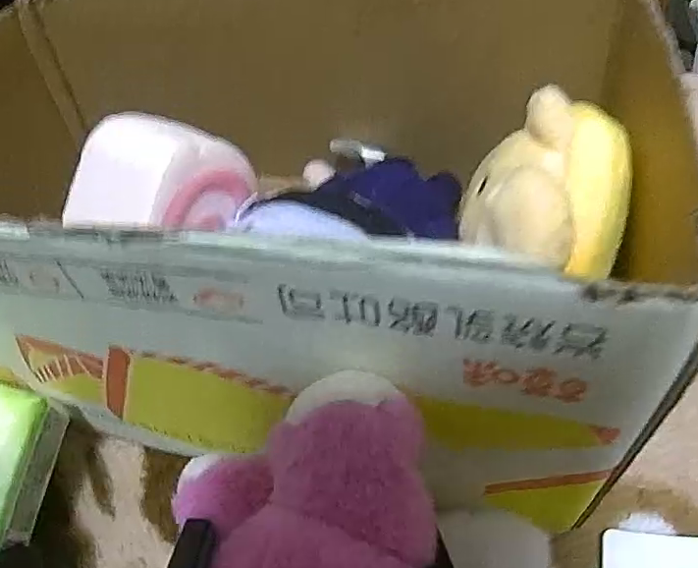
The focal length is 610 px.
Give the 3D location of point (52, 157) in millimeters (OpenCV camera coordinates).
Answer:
(-138, -64, 260)

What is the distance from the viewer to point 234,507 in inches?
4.16

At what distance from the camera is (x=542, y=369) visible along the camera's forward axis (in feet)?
0.329

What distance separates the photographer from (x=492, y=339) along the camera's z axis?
0.319 feet

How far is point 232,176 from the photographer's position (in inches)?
7.36

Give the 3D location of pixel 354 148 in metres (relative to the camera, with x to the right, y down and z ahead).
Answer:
(0.003, -0.056, 0.246)

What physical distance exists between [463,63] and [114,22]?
14.1 cm

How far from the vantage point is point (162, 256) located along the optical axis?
0.100m

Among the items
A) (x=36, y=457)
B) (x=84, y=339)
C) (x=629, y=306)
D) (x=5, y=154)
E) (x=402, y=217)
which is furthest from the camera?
(x=5, y=154)

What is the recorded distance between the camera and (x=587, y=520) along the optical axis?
16.9 cm

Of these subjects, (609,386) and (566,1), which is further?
(566,1)

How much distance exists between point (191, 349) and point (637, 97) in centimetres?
13.8

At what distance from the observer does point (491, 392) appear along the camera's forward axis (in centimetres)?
11.0

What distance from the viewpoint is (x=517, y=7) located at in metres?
0.185

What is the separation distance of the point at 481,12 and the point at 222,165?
0.102 metres

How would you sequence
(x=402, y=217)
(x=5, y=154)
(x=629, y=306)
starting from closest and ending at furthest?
(x=629, y=306) → (x=402, y=217) → (x=5, y=154)

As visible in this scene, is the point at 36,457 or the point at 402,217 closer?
the point at 36,457

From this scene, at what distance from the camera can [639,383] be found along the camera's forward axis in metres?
0.097

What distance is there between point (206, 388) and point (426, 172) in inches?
5.80

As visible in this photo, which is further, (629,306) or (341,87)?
(341,87)

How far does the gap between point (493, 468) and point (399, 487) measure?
0.044 metres

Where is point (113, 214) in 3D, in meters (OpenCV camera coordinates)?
(-0.073, -0.023, 0.179)

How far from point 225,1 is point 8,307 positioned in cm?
14.2
